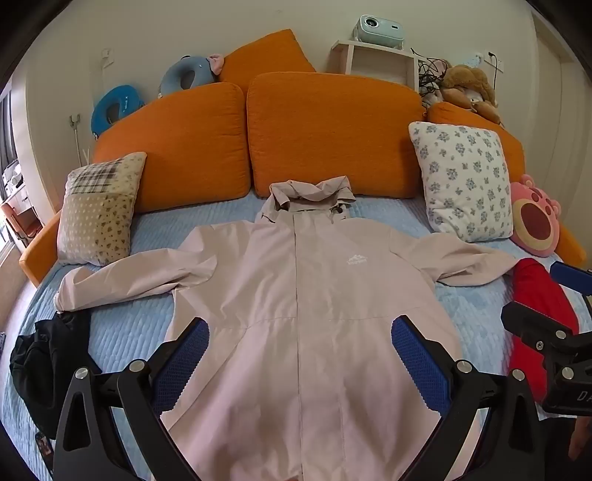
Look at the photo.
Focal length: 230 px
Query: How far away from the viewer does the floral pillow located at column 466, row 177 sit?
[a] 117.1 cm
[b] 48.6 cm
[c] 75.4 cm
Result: b
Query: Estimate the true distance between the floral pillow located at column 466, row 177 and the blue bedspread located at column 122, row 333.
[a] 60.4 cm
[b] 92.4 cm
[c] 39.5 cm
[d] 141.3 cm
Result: b
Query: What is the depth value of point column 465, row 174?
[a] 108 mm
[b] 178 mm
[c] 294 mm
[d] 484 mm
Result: d
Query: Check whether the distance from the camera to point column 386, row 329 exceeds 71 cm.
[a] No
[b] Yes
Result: a
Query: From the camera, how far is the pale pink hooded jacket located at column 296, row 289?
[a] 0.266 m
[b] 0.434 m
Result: b
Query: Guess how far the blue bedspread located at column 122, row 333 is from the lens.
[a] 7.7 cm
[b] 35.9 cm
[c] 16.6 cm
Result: b
